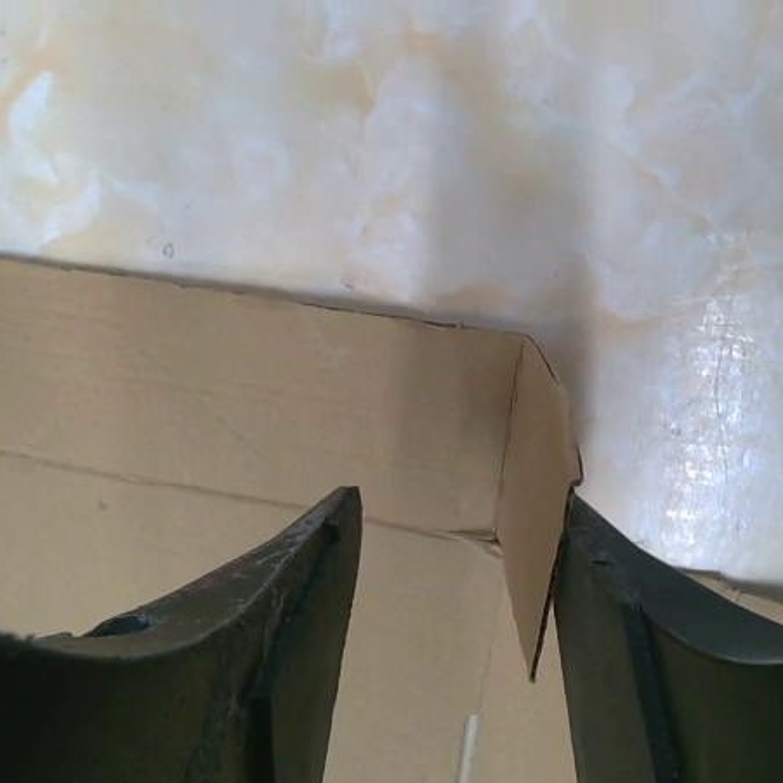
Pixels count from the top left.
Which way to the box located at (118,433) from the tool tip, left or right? Left
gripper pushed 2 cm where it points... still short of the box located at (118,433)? Yes
